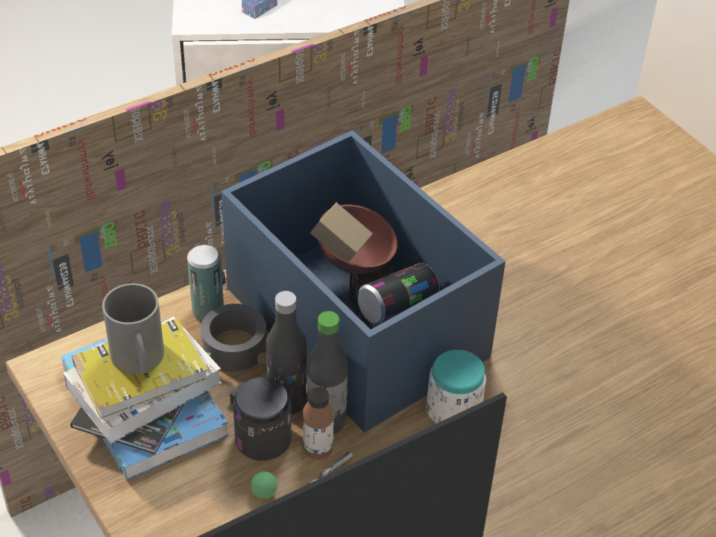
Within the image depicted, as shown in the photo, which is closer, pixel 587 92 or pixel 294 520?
pixel 294 520

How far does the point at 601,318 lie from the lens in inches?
86.56

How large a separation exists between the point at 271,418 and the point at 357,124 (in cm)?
88.2

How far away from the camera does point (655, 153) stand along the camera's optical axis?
250.6cm

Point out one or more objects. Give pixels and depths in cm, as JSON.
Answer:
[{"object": "bottle", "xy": [288, 351], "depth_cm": 193.5}, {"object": "jar", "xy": [455, 384], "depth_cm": 195.9}]

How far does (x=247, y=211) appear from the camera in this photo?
2.04 metres

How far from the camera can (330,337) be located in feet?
6.15

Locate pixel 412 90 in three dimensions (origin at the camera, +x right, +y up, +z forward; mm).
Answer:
(109, 358, 2645)

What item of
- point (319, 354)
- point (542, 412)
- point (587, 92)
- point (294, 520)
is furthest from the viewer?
point (587, 92)

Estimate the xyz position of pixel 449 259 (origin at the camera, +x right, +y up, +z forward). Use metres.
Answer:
(0.145, 0.015, 2.086)

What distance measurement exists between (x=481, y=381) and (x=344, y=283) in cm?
36.6

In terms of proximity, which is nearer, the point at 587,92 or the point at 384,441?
the point at 384,441

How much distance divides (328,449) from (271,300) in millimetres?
267

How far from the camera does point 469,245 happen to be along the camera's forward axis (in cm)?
201.9

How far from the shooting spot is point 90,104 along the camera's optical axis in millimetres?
3773

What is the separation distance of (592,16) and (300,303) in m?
2.46

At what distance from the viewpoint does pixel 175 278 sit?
260.1 centimetres

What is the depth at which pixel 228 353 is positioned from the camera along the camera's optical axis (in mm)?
2063
